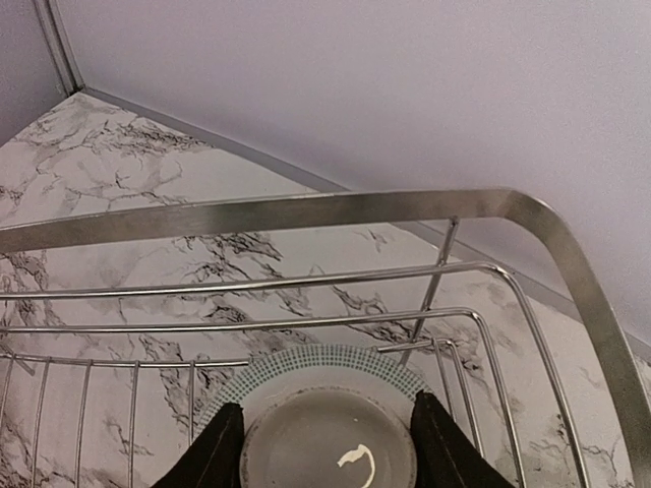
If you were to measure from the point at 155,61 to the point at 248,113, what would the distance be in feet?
0.449

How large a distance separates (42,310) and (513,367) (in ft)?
1.032

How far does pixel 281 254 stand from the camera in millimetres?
228

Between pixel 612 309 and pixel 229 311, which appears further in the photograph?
pixel 229 311

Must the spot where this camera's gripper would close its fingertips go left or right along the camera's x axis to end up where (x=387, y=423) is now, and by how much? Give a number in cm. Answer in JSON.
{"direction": "right", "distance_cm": 1.8}

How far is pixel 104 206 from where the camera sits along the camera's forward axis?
0.255 m

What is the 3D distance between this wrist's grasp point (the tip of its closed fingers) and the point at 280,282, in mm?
50

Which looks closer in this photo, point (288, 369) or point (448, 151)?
point (288, 369)

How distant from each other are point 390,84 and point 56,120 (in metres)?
0.421

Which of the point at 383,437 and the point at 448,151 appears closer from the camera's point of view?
the point at 383,437

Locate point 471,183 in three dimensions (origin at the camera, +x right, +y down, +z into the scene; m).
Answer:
(0.102, -0.038, 0.215)

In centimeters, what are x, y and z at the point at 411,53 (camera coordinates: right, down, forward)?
(5.5, -10.9, 17.8)

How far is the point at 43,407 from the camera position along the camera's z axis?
0.502 ft

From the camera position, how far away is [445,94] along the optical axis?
7.26 inches

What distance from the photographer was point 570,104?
0.464 ft

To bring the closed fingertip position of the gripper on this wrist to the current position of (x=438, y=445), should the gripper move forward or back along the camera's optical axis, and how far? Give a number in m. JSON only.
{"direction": "back", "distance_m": 0.026}

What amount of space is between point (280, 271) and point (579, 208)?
195 mm

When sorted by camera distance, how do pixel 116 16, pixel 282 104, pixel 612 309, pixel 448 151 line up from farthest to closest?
pixel 116 16, pixel 282 104, pixel 448 151, pixel 612 309

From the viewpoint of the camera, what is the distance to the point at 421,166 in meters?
0.230

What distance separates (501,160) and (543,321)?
11.0cm

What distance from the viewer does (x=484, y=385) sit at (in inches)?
6.79

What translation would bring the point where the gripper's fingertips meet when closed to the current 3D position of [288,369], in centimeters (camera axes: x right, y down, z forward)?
(-0.9, -1.5, 0.2)

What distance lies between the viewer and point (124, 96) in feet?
1.226

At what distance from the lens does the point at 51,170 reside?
28.9cm

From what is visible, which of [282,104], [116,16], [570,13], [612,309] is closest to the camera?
[612,309]

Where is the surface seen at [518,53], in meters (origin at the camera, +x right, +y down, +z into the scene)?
(0.103, -0.097, 0.142)
